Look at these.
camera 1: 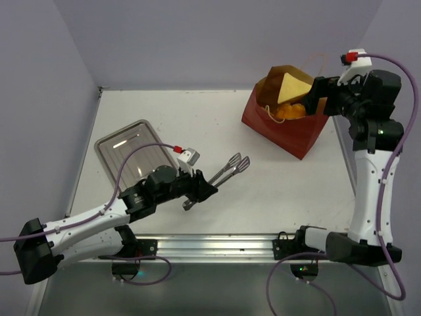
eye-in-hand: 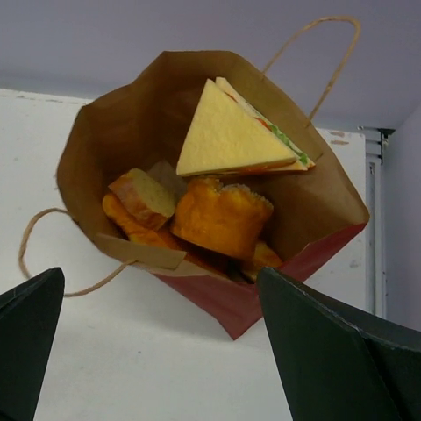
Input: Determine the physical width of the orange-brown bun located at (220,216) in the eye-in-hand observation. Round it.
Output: 11 cm
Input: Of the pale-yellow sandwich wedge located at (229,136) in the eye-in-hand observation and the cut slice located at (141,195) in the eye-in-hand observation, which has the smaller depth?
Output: The pale-yellow sandwich wedge
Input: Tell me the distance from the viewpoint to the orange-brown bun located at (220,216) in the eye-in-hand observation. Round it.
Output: 42 cm
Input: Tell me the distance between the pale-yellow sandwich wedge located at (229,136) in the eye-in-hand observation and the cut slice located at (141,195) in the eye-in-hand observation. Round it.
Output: 13 cm
